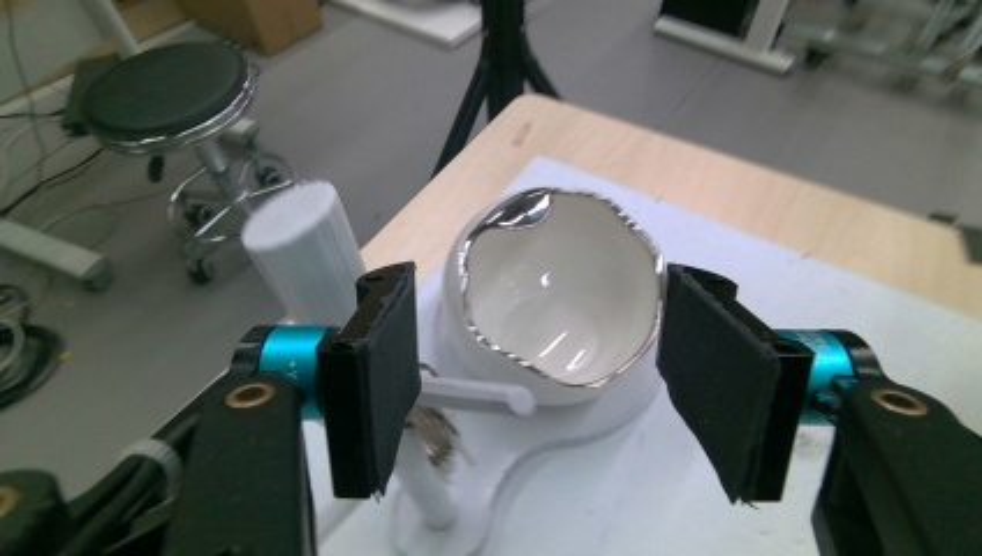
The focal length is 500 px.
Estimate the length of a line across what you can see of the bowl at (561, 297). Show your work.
Physical span ~ 12.8 cm
Edge pixels: (536, 399), (568, 190)
Apparent span = sqrt((568 - 536)**2 + (399 - 190)**2) = 211 px
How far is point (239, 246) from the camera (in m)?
1.32
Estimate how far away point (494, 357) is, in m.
0.27
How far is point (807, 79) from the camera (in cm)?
167.8
